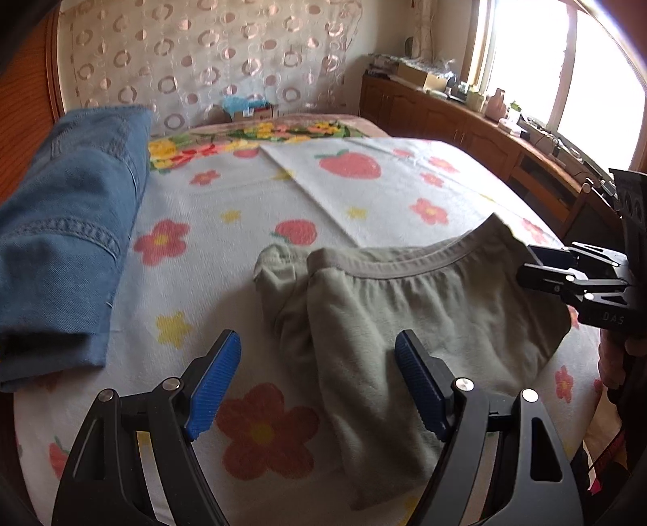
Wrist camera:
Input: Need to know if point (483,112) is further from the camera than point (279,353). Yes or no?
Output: Yes.
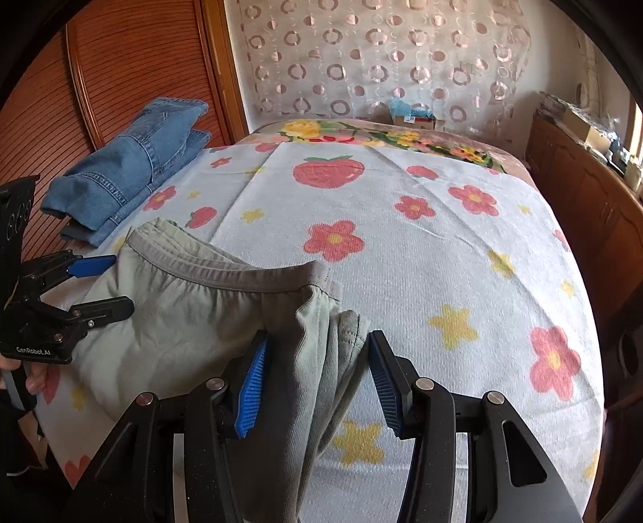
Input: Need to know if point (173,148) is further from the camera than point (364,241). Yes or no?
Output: Yes.
